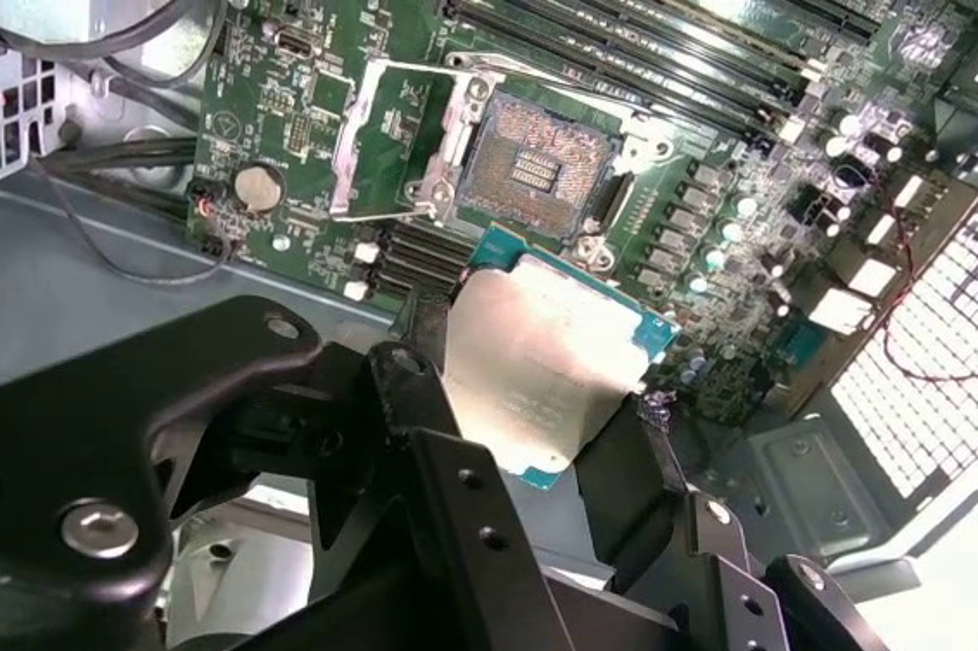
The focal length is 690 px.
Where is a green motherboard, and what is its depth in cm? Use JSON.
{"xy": [676, 145], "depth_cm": 29.2}
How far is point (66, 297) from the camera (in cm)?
26.4
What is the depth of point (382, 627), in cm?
7.2
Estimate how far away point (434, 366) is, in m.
0.12
